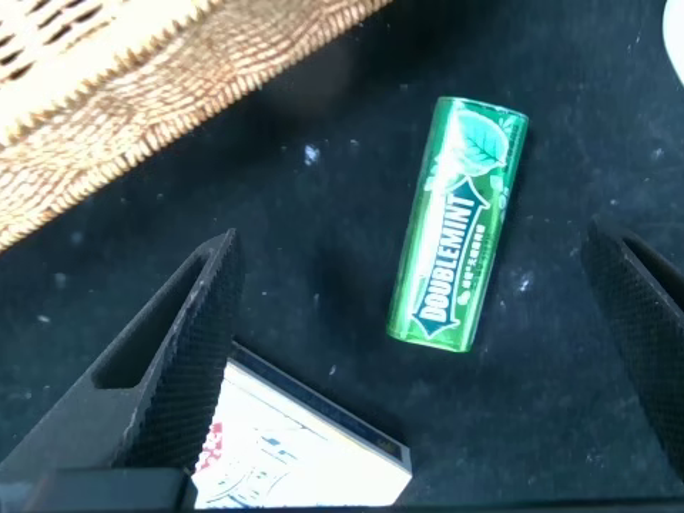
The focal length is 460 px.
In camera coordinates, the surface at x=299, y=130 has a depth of 16.3 centimeters.
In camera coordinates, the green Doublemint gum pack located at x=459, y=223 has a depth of 14.6 centimeters.
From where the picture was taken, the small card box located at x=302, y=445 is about 15.9 centimeters away.
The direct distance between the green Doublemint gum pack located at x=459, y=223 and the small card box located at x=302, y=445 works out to 9.2 centimeters.
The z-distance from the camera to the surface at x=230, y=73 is 14.6 centimeters.
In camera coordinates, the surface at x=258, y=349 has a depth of 17.4 centimeters.
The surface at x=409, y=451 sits 17.4 centimeters from the camera.
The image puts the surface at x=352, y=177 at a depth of 16.4 centimeters.
